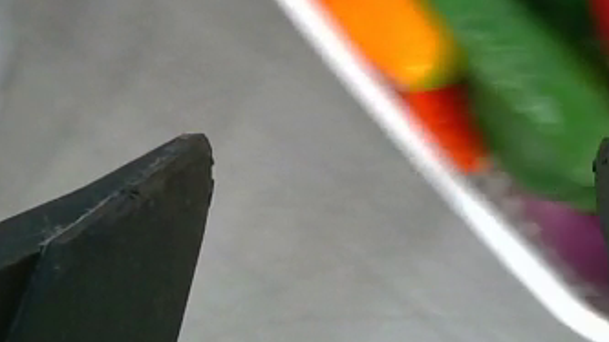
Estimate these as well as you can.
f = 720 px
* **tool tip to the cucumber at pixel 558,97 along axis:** 2.9 in.
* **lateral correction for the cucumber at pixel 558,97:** Right.
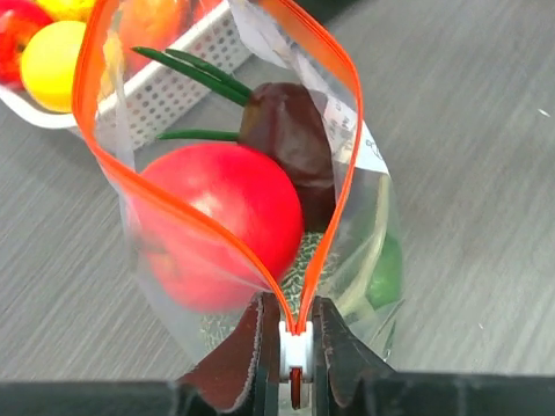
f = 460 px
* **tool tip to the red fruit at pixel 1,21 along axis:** 11.9 in.
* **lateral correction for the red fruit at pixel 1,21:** Left.
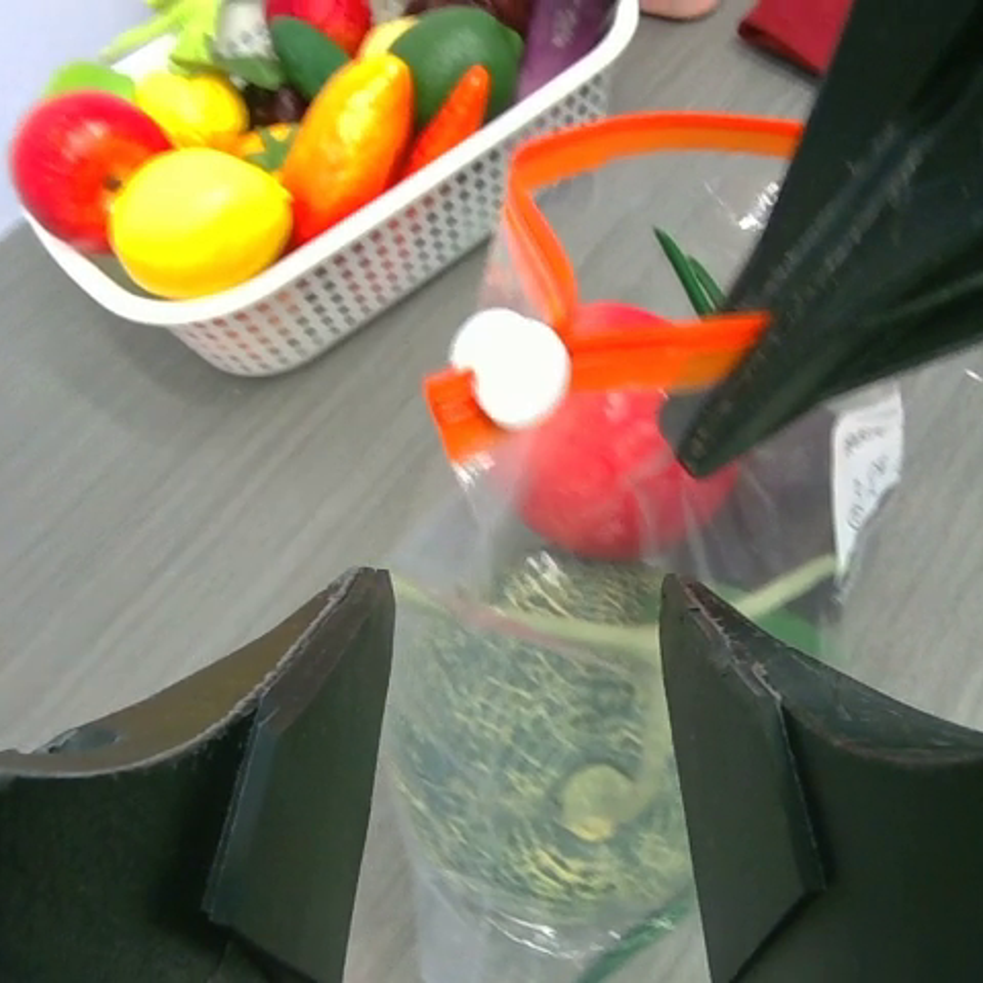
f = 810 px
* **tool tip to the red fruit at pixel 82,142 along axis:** 11.7 in.
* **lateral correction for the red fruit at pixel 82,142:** Left.
